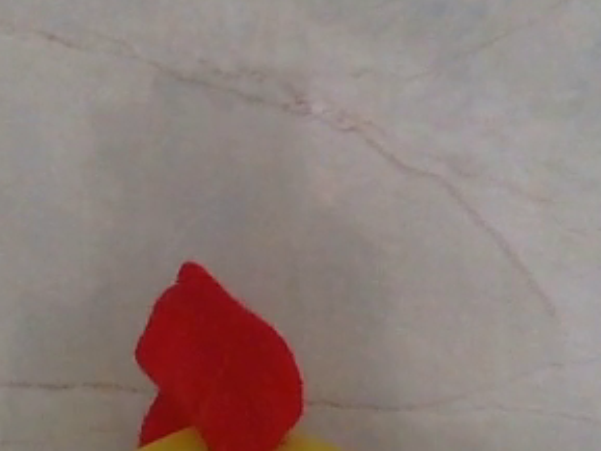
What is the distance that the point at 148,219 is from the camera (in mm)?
110

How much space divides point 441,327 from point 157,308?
0.039m

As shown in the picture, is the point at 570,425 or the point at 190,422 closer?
the point at 190,422

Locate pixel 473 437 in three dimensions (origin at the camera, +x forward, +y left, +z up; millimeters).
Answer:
(118, -24, -29)

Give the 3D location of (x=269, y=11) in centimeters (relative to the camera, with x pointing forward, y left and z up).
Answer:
(10.9, 0.4, 2.9)

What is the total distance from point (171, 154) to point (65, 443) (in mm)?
42

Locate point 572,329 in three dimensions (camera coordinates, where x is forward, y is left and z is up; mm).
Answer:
(119, -38, -14)

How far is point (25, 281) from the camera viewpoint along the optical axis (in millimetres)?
108

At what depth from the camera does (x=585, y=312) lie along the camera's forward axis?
11.9cm

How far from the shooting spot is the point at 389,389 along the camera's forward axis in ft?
0.381

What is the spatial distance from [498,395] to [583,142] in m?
0.037

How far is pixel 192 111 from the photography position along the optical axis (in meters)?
0.109

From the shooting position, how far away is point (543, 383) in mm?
119

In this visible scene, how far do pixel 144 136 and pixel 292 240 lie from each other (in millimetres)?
25

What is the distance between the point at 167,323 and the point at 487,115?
52 mm

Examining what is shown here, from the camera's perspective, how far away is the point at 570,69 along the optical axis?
4.52 inches

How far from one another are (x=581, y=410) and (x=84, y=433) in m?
0.069

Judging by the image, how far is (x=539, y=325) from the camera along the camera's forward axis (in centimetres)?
11.8

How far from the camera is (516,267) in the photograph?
0.383ft
